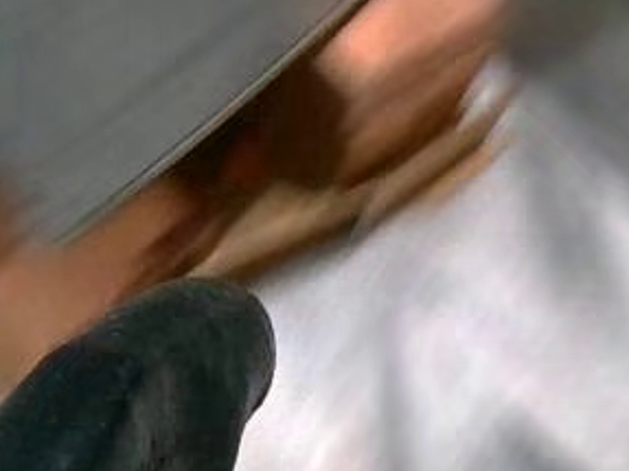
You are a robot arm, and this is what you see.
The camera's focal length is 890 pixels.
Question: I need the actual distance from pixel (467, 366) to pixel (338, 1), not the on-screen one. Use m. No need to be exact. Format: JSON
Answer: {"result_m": 0.38}

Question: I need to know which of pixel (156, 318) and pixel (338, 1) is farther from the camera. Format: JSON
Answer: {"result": "pixel (338, 1)"}

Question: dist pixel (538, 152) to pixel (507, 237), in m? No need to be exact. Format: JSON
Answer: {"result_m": 0.13}

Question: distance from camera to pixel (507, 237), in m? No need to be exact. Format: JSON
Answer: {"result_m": 0.93}

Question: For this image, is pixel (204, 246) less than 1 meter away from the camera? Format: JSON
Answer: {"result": true}

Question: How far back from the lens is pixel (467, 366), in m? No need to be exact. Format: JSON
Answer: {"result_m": 0.85}

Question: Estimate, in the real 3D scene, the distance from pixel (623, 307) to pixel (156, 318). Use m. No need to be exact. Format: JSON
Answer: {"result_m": 0.88}

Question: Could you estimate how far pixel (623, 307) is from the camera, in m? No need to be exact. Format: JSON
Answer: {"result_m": 0.90}

